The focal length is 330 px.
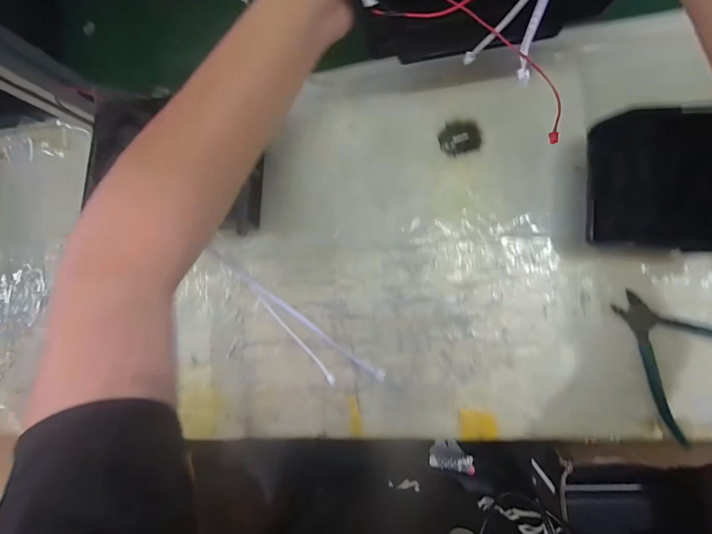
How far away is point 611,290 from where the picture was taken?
33.3cm

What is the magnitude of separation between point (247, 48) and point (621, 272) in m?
0.382

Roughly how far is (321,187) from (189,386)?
289 millimetres

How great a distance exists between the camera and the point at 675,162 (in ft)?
0.910

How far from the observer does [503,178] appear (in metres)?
0.358

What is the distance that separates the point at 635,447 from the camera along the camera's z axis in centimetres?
49.2

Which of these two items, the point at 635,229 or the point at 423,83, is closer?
the point at 635,229

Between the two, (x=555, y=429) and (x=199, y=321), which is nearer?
(x=555, y=429)

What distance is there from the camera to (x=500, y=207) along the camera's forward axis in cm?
35.7

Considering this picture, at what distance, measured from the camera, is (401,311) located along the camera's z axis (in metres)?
0.368

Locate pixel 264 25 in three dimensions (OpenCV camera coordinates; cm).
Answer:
(-5.7, -15.1, 20.8)

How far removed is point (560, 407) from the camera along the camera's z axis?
33.8 cm

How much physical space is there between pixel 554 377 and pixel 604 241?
5.65 inches

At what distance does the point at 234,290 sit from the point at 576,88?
1.438 feet

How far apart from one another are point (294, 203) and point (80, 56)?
40.7 centimetres

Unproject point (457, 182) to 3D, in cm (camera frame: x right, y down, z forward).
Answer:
(11.1, -9.3, 36.6)

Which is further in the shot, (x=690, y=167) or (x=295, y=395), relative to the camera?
(x=295, y=395)

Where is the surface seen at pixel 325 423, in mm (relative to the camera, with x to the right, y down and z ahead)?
(-35, 178, 378)

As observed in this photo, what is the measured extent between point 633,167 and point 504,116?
0.128 meters

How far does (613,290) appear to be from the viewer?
0.333m

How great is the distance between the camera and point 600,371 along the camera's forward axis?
33.4 centimetres
